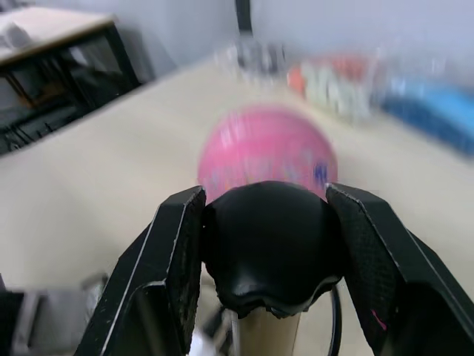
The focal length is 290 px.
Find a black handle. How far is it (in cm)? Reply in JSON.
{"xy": [270, 248], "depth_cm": 7.5}
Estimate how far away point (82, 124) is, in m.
0.74
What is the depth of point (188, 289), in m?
0.07
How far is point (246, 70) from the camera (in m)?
0.74
